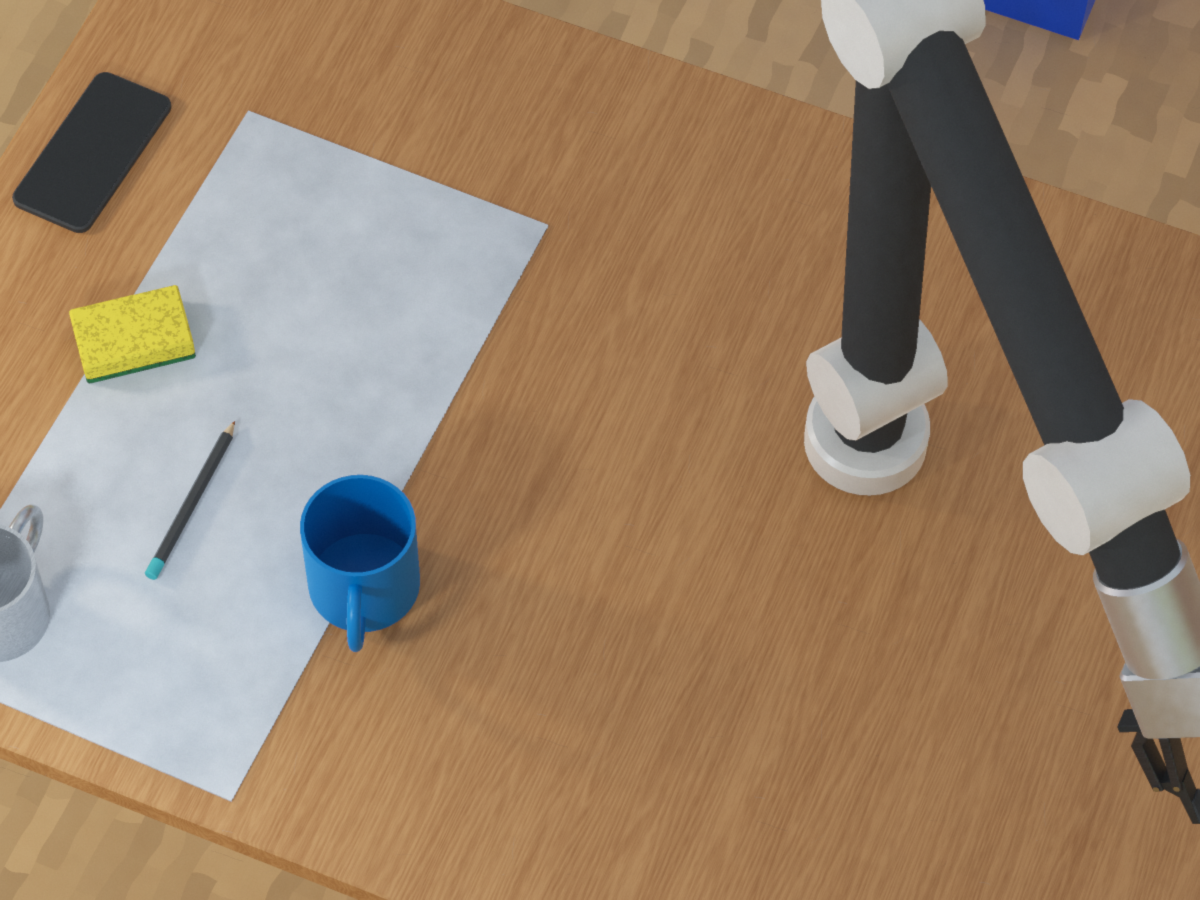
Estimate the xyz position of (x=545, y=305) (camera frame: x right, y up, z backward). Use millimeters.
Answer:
(-44, 115, -2561)

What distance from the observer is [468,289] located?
8.415 feet

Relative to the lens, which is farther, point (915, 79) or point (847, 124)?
point (847, 124)

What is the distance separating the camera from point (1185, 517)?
247.1cm

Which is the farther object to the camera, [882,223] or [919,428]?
[919,428]

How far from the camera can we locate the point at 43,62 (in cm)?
371.7

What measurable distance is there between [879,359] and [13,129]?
161.4cm

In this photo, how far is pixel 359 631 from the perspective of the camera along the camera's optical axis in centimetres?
234.0

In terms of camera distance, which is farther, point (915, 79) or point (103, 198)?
point (103, 198)

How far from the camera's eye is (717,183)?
2.622 m

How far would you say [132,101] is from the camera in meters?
2.646

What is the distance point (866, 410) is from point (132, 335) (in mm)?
583

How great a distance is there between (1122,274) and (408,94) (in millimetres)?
605

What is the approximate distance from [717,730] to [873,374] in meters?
0.288

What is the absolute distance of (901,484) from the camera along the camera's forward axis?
2474 millimetres

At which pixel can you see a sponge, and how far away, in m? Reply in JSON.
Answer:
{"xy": [132, 334], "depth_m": 2.510}

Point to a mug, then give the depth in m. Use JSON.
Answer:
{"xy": [21, 586], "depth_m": 2.422}

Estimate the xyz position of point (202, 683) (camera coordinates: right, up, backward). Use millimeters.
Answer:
(-296, -174, -2388)

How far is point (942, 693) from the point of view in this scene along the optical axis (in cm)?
239.4
